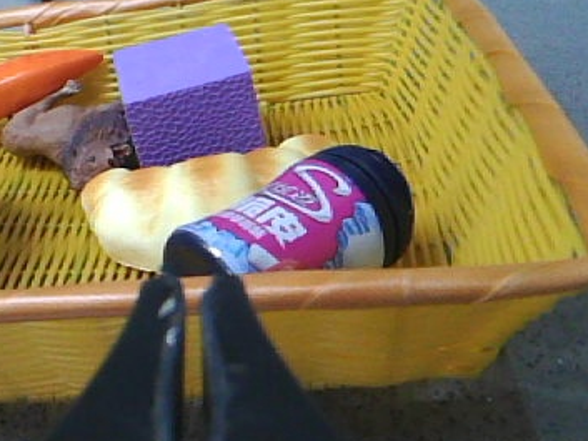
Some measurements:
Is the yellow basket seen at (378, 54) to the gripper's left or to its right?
right
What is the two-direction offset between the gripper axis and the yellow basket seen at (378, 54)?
right 11.1 centimeters, down 5.6 centimeters
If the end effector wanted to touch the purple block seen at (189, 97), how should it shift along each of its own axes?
right 0.6 centimeters, down 4.9 centimeters, forward 24.0 centimeters
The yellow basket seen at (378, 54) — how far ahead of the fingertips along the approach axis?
about 32.8 centimeters
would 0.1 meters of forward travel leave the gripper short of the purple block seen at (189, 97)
yes
